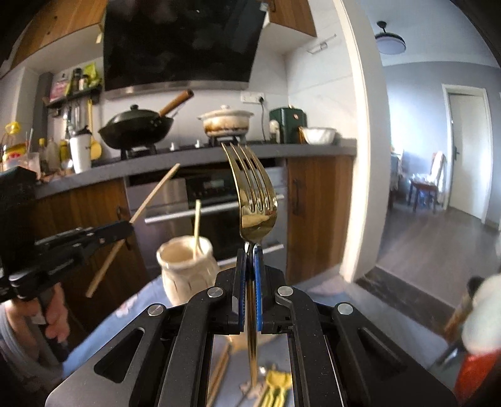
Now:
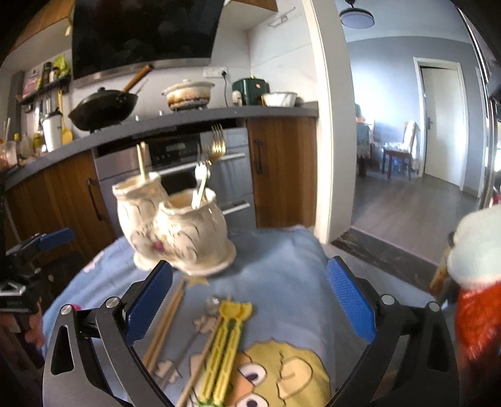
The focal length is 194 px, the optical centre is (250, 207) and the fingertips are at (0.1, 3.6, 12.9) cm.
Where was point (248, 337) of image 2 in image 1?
[290, 403]
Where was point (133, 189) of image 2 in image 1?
[185, 266]
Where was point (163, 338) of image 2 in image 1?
[212, 400]
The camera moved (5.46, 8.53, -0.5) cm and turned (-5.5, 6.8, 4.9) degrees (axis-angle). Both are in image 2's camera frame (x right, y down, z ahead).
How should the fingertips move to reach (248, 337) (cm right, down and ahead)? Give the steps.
In image 1: (290, 403)
Lens distortion: too large to triangulate
Depth by eye ≈ 17.9 cm
Right of the camera ≈ -0.3 cm
Down from the camera ≈ 14.4 cm
From the fingertips = (right, down, depth) - fingertips = (-0.3, 14.4, 17.9) - (0.1, 3.6, 12.9) = (-0.4, 10.8, 5.0) cm
Between the fingers? no
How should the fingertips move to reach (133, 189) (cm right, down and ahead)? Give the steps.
In image 1: (185, 266)
Lens distortion: too large to triangulate
Depth by eye ≈ 22.6 cm
Right of the camera ≈ -15.8 cm
Down from the camera ≈ -2.4 cm
From the fingertips = (right, down, depth) - fingertips = (-15.8, -2.4, 22.6) - (0.1, 3.6, 12.9) = (-15.9, -6.0, 9.7) cm
Between the fingers? no
